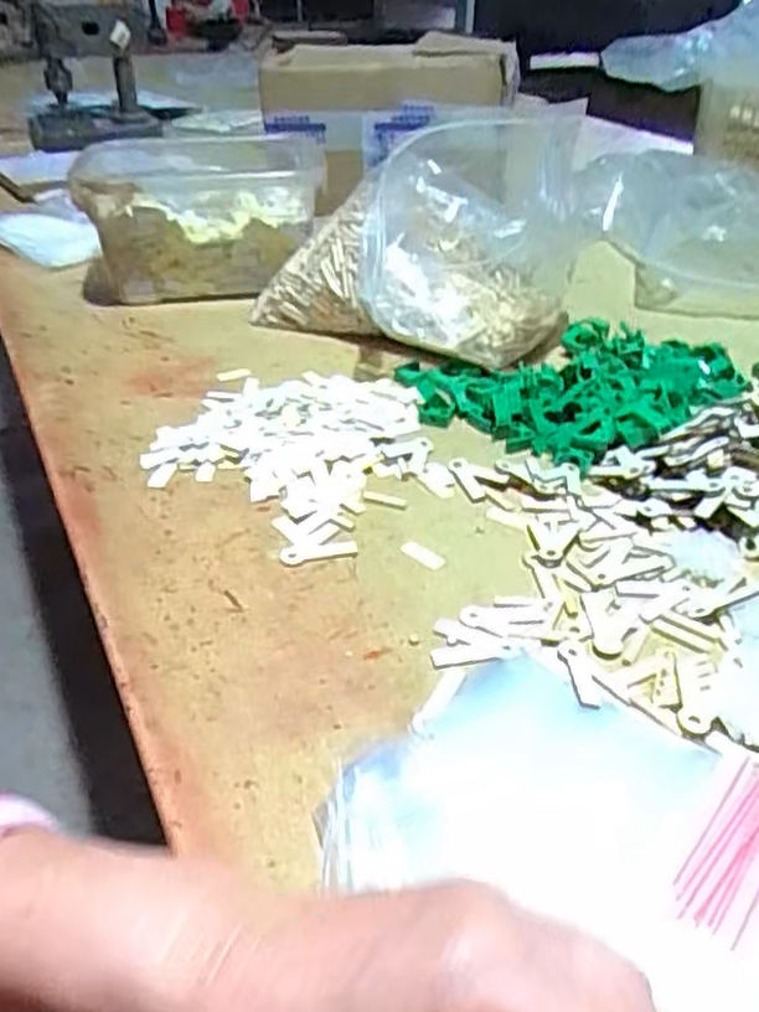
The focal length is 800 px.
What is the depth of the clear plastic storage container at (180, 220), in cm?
82.4
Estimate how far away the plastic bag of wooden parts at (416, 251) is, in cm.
73.7
